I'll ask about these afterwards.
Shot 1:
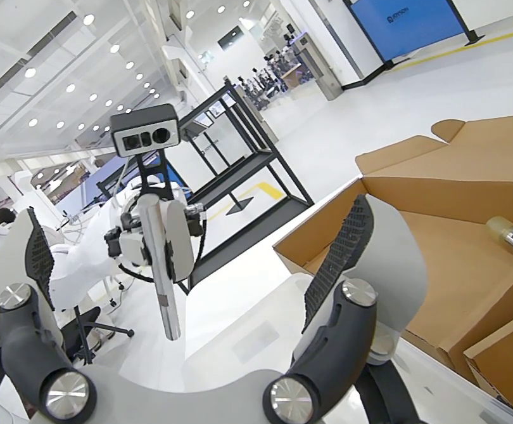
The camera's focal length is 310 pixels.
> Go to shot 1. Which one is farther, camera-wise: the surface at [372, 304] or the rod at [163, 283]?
The rod at [163, 283] is further.
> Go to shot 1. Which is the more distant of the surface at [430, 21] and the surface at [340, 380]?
The surface at [430, 21] is further.
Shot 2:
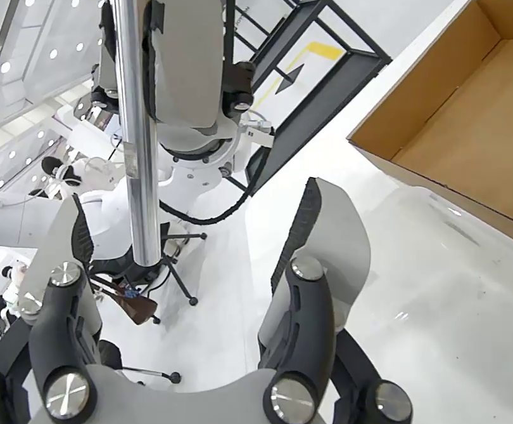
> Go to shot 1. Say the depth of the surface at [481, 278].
Somewhere near 38.2 cm.
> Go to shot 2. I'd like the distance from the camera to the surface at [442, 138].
It's 38.2 cm away.
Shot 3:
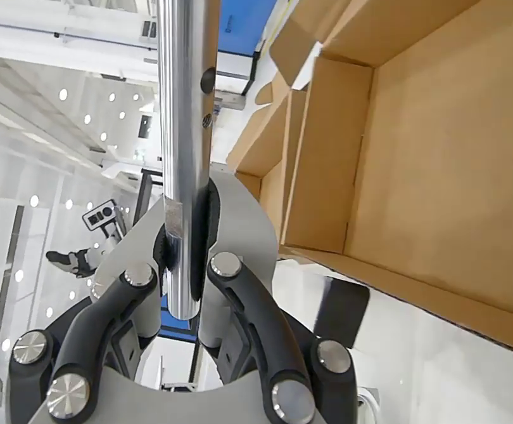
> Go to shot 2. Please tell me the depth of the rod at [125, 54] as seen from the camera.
Around 9.7 cm.
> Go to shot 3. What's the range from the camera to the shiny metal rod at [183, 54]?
I'd estimate 7.1 cm.
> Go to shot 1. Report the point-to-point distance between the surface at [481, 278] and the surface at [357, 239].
Roughly 36.8 cm in a straight line.
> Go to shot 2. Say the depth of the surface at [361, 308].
It's roughly 35.5 cm from the lens.
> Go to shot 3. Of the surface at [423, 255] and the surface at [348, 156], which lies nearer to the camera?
The surface at [423, 255], by the look of it.
